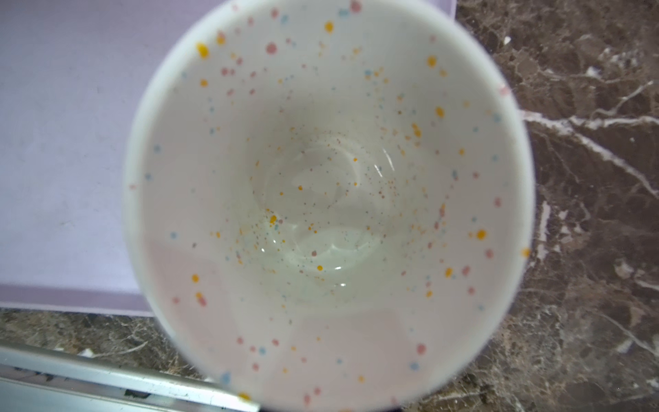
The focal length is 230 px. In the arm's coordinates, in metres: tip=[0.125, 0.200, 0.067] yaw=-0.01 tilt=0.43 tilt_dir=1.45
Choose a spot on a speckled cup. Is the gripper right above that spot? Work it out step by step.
Speckled cup: at (328, 195)
Where the gripper would land: (320, 283)
Offset right in the image ≈ 0.003 m
Offset up in the image ≈ 0.055 m
Image right, in the arm's axes = (cos(yaw), sin(yaw)) = (cos(-0.01), sin(-0.01)) = (1.000, -0.010)
Image up, in the arm's axes = (-sin(yaw), cos(yaw)) = (0.010, 1.000)
Move = offset right × image right + offset up × image up = 0.003 × (1.000, -0.010) + 0.055 × (0.010, 1.000) = (0.004, 0.055) m
Target = tip + move = (0.125, 0.200) + (0.004, 0.055) = (0.129, 0.255) m
Length of the move = √(0.004² + 0.055²) = 0.055 m
Lined up (within 0.02 m)? 0.055 ≥ 0.02, so no
